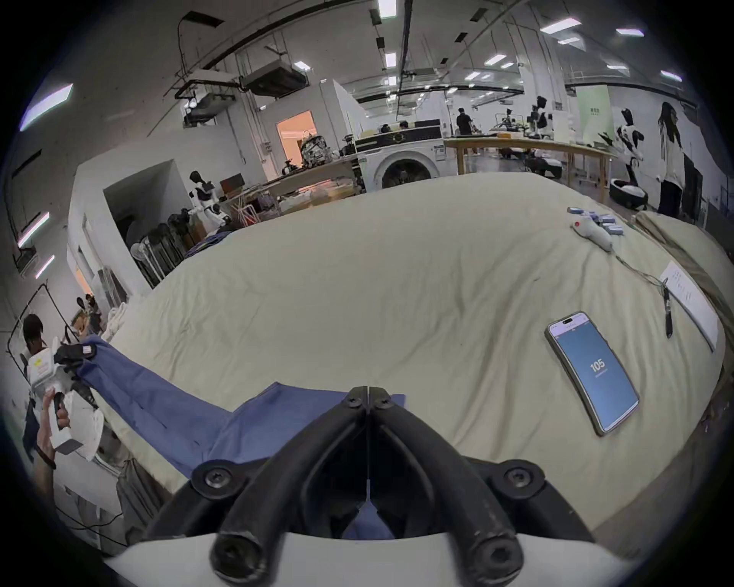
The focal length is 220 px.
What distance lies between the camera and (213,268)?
26.80 inches

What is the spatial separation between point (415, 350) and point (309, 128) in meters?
6.871

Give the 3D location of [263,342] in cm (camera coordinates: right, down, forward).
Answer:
(-16.7, 7.9, 31.9)

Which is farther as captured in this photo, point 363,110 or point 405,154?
point 363,110

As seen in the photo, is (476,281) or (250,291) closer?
(476,281)

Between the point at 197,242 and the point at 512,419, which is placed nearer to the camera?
the point at 512,419

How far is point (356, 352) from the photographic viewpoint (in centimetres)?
26.8

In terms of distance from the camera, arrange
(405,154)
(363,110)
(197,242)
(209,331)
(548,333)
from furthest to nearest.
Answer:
(363,110)
(197,242)
(405,154)
(209,331)
(548,333)

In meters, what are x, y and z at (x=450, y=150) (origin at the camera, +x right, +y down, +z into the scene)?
(0.576, -0.993, 1.226)

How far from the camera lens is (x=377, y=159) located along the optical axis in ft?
4.179

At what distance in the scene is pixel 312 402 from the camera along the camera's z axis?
218mm

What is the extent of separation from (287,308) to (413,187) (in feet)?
2.463

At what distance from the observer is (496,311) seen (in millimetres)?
254

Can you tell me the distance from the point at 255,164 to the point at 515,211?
6590 mm

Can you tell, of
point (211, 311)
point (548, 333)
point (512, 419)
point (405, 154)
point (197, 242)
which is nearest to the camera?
point (512, 419)

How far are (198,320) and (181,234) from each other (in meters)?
4.972

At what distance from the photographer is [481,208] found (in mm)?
520

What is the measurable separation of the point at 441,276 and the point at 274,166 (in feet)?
22.750

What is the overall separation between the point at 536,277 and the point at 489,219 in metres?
0.238

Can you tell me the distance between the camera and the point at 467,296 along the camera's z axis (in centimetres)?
28.9

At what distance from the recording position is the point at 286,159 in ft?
17.715

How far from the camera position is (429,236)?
45.2cm

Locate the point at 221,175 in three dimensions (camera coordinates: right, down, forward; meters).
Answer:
(-3.798, -3.092, 4.298)
